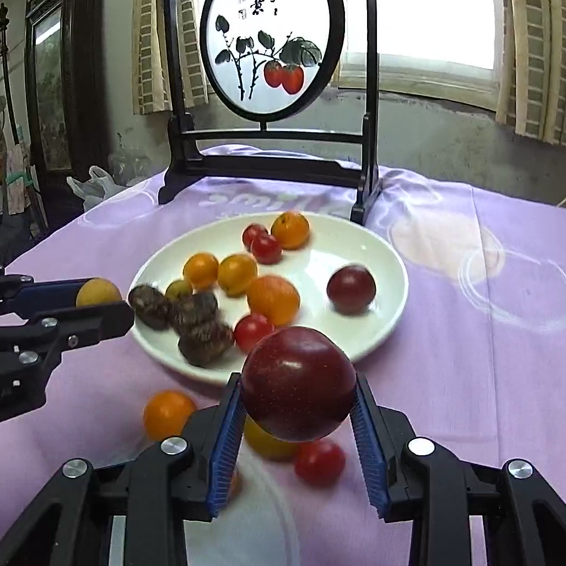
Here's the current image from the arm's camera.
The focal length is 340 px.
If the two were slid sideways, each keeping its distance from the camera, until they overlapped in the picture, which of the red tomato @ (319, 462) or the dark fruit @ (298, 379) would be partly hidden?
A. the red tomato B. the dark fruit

A

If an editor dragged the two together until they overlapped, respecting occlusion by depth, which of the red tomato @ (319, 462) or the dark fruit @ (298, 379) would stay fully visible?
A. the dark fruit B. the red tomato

A

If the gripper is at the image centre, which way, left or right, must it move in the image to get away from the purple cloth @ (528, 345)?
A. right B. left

B

